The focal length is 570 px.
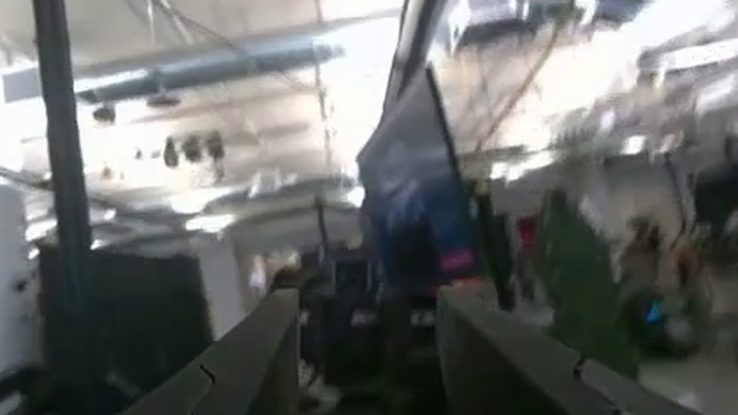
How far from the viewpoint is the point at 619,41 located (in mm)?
4335

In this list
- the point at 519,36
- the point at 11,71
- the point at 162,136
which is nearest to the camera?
the point at 11,71

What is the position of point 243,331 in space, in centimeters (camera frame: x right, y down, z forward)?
(-1.9, 1.8, 8.4)

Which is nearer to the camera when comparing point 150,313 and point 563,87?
point 150,313

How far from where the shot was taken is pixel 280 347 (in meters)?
0.079

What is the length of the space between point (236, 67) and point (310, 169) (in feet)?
4.308

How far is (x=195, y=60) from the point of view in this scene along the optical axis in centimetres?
357.4

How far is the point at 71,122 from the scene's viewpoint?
0.767 m

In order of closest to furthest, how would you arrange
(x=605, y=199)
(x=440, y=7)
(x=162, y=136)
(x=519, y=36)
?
(x=440, y=7) < (x=519, y=36) < (x=162, y=136) < (x=605, y=199)

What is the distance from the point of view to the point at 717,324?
181.21 inches

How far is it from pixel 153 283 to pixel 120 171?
3.163ft

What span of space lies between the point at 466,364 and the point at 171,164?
15.813 ft

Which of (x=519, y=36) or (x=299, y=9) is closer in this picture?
(x=299, y=9)

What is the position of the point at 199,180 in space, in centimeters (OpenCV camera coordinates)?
(-141.4, -22.6, 463.8)

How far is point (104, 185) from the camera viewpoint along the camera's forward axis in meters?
4.493

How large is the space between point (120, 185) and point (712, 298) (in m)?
4.753

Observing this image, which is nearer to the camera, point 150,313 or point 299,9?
point 299,9

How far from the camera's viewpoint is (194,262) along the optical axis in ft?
15.670

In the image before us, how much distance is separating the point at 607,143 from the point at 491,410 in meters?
5.184

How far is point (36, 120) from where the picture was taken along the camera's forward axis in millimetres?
3628

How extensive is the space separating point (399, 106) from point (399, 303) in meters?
0.779

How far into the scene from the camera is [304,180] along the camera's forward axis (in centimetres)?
476.6

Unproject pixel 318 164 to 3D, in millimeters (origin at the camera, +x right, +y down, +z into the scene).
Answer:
(-432, -360, 4788)
